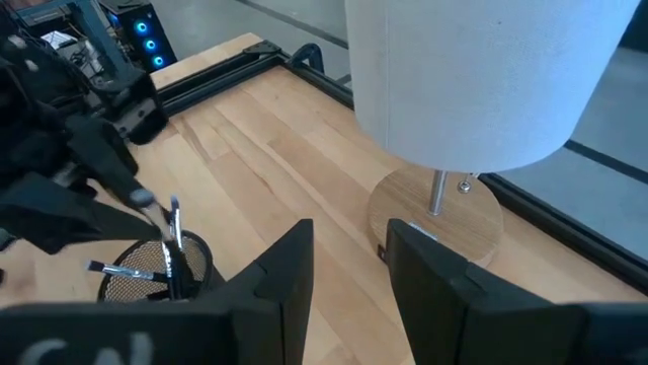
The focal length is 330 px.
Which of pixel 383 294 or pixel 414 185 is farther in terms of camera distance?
pixel 414 185

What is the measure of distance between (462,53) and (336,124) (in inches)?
15.03

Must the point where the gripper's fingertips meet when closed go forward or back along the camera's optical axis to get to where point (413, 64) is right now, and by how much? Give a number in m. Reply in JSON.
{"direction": "forward", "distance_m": 0.058}

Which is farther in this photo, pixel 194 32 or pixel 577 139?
pixel 194 32

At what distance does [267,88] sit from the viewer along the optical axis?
623 mm

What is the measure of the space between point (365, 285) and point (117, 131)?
0.863 ft

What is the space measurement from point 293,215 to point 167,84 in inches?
16.04

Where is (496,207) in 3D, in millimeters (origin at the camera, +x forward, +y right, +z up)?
(349, 186, -26)

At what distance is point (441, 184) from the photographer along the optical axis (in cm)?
32.3

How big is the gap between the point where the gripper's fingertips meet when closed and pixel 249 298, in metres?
0.056

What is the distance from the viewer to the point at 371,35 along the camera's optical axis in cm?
17.5

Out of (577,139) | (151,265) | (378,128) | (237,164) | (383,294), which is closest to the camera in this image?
(378,128)

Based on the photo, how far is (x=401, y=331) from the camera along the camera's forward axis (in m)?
0.310

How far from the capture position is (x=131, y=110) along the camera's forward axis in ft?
0.829

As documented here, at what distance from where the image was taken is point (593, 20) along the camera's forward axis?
13.9 cm

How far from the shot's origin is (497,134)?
179mm

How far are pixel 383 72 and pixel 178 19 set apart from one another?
4.065m

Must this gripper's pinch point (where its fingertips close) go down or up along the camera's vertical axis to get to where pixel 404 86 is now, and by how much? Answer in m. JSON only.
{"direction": "up", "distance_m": 0.071}

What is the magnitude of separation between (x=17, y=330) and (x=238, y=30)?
11.693 ft

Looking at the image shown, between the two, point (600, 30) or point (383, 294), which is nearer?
point (600, 30)

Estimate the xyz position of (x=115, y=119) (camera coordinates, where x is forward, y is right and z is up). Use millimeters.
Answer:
(245, -155, 48)

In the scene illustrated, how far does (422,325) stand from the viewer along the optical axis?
0.256 ft

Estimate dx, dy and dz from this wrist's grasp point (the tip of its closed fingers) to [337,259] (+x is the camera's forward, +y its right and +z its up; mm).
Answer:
(259, 7, -67)

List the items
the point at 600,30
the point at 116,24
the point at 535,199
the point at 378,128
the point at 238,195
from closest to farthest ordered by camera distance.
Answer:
the point at 600,30
the point at 378,128
the point at 535,199
the point at 238,195
the point at 116,24

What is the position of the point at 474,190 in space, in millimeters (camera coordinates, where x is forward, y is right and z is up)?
(367, 171, -8)

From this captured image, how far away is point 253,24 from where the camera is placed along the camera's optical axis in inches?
128.12

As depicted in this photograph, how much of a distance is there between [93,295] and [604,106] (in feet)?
8.433
